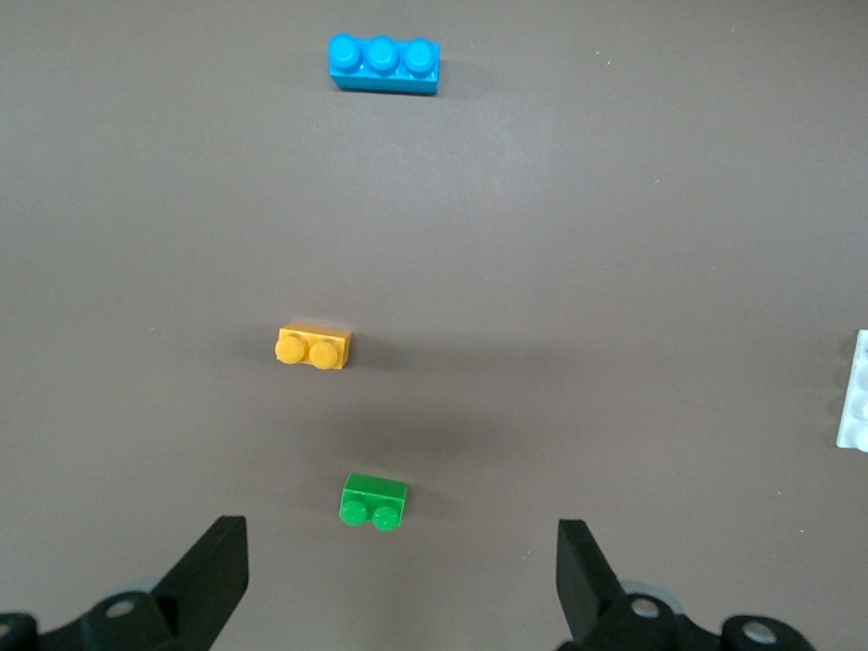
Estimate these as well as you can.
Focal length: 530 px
[request] Is the green two-stud brick at 373,501's width under 4 cm?
(A) Yes
(B) No
[reply] B
[request] Pick the nearer of the green two-stud brick at 373,501 and the blue three-stud brick at 383,64.
(A) the green two-stud brick
(B) the blue three-stud brick
[reply] B
[request] Can you tell how far the yellow block at 315,347 is from the camera?
(A) 48.2 cm
(B) 11.1 cm
(C) 23.1 cm
(D) 5.3 cm
[reply] A
